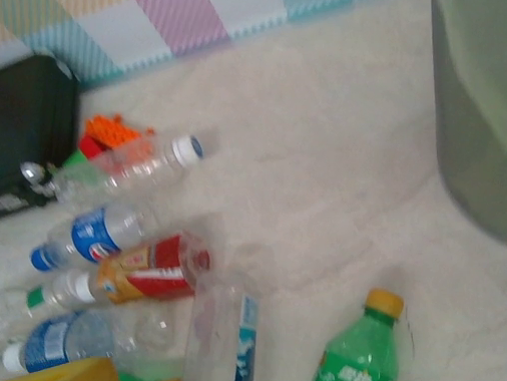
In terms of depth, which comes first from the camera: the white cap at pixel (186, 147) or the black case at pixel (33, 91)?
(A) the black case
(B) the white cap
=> B
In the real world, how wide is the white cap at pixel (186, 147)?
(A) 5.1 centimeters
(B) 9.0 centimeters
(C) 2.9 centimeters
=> C
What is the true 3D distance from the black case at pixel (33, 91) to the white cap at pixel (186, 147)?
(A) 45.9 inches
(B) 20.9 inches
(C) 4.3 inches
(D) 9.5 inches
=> D
